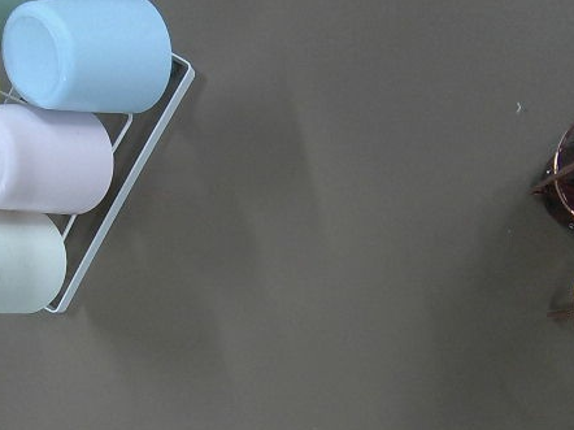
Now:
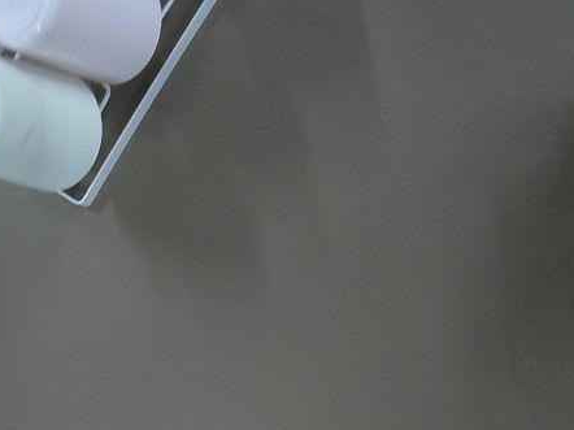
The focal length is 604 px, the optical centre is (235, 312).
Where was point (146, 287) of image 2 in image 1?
[118, 383]
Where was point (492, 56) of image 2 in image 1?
[416, 163]
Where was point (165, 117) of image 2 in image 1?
[129, 228]
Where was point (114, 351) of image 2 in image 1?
out of view
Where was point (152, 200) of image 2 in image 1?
[121, 303]
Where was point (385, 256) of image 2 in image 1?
[332, 346]
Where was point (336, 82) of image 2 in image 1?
[279, 191]
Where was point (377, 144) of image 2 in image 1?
[319, 246]
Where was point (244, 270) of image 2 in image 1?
[207, 364]
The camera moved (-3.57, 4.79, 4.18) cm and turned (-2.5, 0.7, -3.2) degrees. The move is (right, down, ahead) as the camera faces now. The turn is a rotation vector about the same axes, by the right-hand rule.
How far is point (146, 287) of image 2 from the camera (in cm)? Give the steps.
Match in image 1: (118, 383)
Lens distortion: small
Without the rotation = (118, 383) rotated by (2.5, -0.7, 3.2) degrees = (108, 350)
Parallax in y = 350 - 287 = 63 px
Pixels from centre = 350 - 312 = 38 px
Depth = (focal length · move down - pixels from centre · move ahead) / parallax = (604 · 4.79 - 38 · 4.18) / 63 = (2893.16 - 158.84) / 63 = 2734.32 / 63 = 43.4 cm
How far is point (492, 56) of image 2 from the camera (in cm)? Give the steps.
Match in image 1: (416, 163)
Lens distortion: small
Without the rotation = (416, 163) rotated by (2.5, -0.7, 3.2) degrees = (419, 146)
Parallax in y = 146 - 56 = 90 px
Pixels from centre = 146 - 312 = -166 px
Depth = (focal length · move down - pixels from centre · move ahead) / parallax = (604 · 4.79 - (-166) · 4.18) / 90 = (2893.16 - (-693.88)) / 90 = 3587.04 / 90 = 39.9 cm
